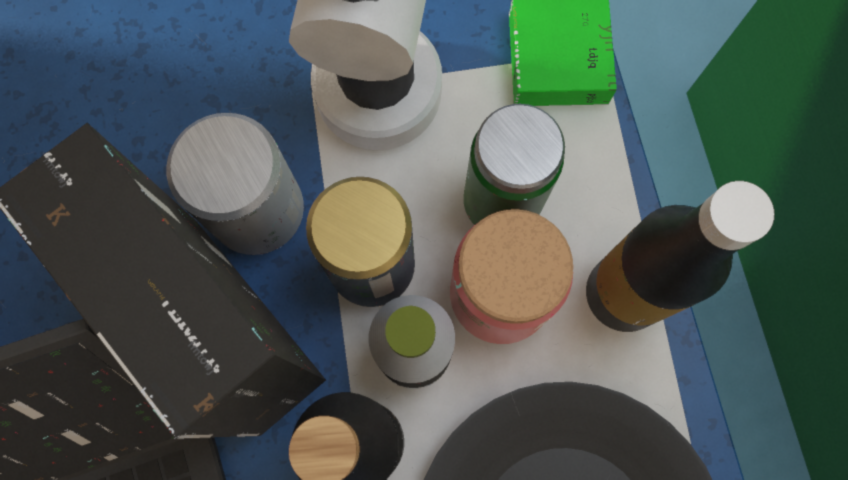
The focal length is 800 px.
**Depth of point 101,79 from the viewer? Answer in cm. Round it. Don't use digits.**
Sixty-five centimetres

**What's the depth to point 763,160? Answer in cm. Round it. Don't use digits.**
One hundred nineteen centimetres

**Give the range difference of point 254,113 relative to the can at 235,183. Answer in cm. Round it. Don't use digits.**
Thirteen centimetres

